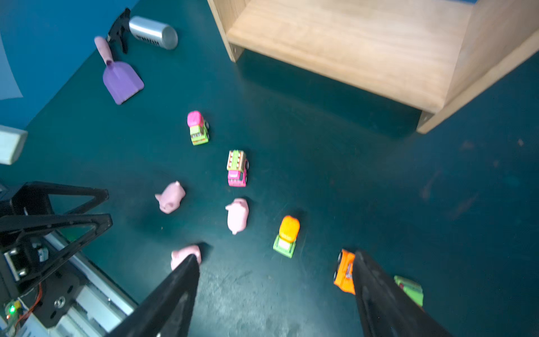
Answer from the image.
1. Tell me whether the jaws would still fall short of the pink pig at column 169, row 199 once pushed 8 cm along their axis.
yep
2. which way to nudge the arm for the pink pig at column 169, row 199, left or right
left
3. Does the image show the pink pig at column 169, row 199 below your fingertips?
nope
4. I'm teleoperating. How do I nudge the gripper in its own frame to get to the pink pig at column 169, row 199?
16.1 cm to the left, 11.0 cm down, 18.1 cm forward
